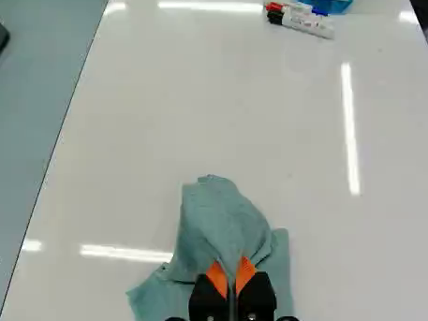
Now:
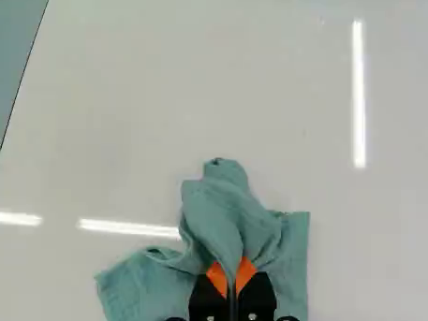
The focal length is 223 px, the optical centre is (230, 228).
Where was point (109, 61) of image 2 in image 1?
[132, 119]
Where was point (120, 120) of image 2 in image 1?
[141, 165]
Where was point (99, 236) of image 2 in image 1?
[122, 259]
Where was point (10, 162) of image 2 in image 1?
[49, 198]
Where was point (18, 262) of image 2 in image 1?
[52, 282]
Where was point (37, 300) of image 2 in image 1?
[67, 314]
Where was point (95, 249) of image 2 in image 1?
[117, 270]
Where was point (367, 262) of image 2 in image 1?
[344, 281]
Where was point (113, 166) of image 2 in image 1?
[135, 202]
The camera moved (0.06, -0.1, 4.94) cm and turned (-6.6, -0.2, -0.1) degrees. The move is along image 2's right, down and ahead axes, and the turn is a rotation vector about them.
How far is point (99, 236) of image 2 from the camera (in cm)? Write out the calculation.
Same point in image 1: (122, 259)
Lens distortion: small
Corrected for the turn = (122, 259) rotated by (6.6, 0.2, 0.1) degrees = (124, 233)
Parallax in x = 124 - 99 = 25 px
Pixels from centre = 124 - 230 = -106 px
Depth = (focal length * move right - pixels from centre * move ahead) / parallax = (223 * 0.06 - (-106) * 4.94) / 25 = (13.38 - (-523.64)) / 25 = 537.02 / 25 = 21.5 cm
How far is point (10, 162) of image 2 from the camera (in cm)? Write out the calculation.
Same point in image 1: (49, 198)
Lens distortion: too large to triangulate
Depth: about 23.8 cm
